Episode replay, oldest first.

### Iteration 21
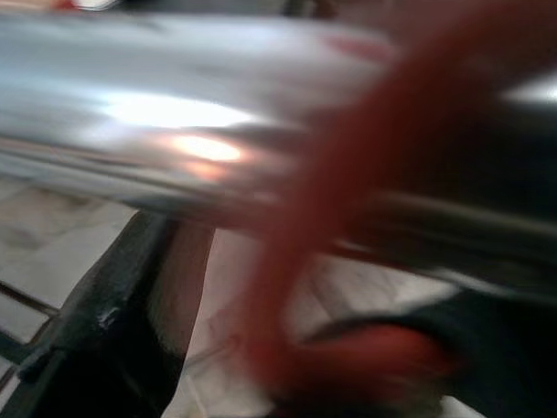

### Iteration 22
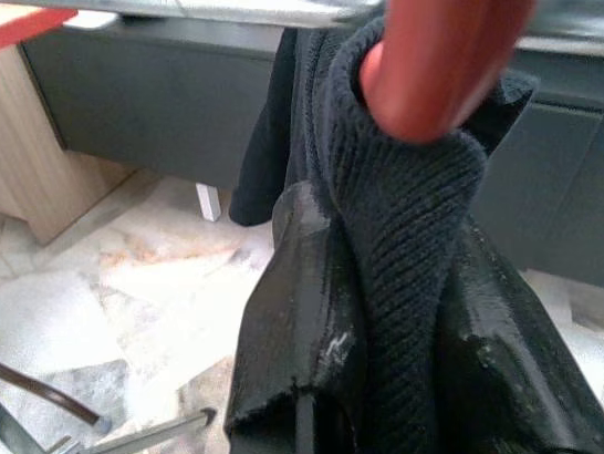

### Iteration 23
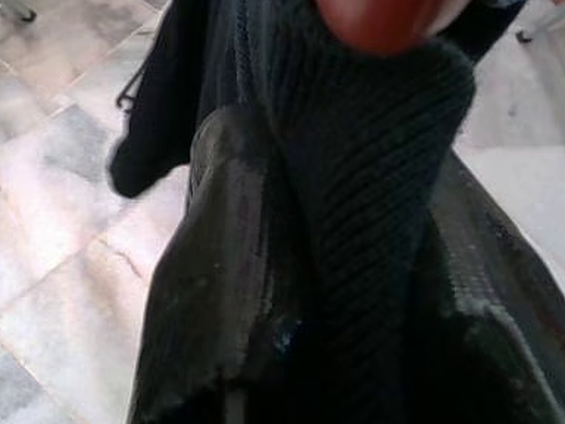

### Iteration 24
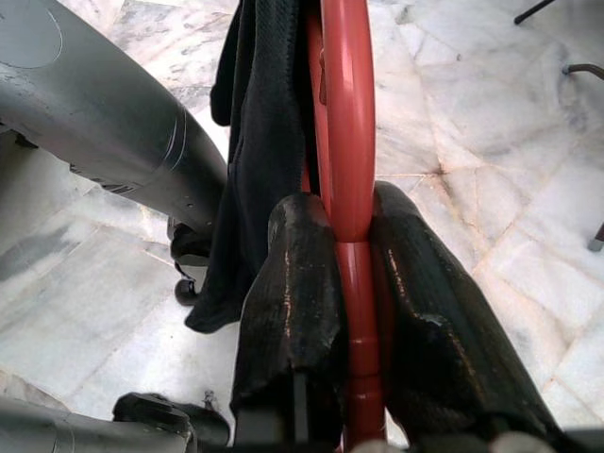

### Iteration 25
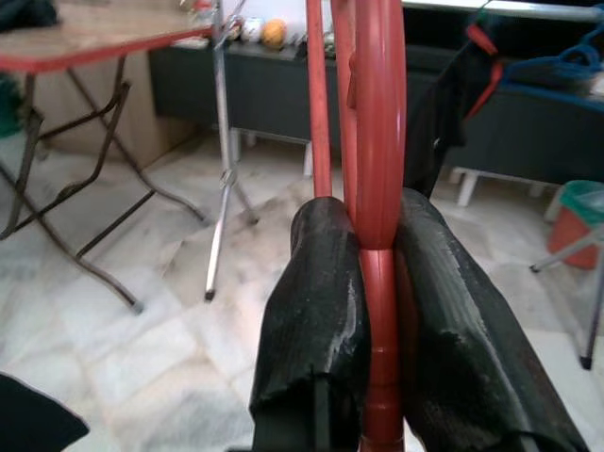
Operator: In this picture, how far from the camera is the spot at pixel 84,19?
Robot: 89.0 centimeters.
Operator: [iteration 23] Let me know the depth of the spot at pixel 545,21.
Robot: 119.4 centimeters.
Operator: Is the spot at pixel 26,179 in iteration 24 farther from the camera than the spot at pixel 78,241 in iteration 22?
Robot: No.
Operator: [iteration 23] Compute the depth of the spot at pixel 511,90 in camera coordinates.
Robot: 116.7 centimeters.
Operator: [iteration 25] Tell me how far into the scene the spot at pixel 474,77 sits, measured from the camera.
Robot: 85.7 centimeters.
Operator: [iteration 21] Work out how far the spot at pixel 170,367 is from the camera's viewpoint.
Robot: 7.3 centimeters.
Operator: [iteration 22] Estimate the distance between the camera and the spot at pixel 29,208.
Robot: 110.8 centimeters.
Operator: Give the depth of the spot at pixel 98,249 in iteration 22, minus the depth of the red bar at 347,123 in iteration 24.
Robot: 110.0 centimeters.
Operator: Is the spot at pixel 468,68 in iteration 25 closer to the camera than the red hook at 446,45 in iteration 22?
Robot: No.
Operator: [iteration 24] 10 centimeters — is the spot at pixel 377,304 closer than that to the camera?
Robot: Yes.
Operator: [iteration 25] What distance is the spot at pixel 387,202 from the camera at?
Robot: 6.9 centimeters.
